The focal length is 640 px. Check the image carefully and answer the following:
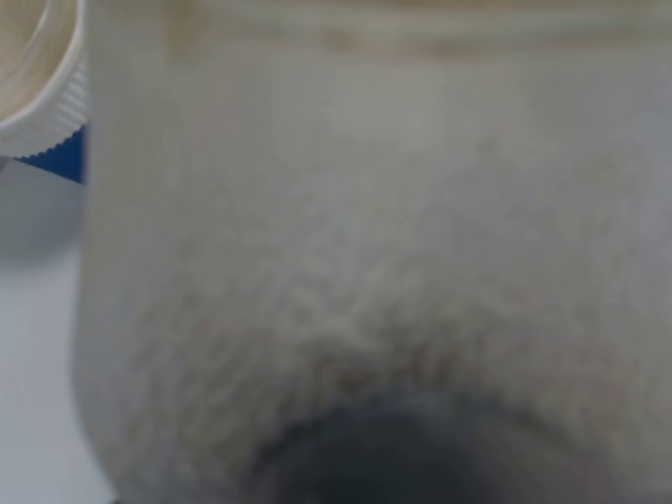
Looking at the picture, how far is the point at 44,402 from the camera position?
265 mm

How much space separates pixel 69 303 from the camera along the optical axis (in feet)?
0.916

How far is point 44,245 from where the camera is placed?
0.295 meters

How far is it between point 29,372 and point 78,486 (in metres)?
0.056

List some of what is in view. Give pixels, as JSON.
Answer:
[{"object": "short blue-and-white cup", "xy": [53, 121]}]

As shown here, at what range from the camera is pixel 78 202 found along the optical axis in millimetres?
298

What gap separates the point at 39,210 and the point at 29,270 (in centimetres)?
3.0

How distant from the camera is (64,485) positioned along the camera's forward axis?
249mm

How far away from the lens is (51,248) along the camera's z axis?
29.3 cm

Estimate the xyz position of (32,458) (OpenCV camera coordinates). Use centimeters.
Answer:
(-12.1, 8.4, 25.8)

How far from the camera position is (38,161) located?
0.889ft

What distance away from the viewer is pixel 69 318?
0.907ft

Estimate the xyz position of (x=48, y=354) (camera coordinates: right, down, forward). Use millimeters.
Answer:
(-121, 45, 274)
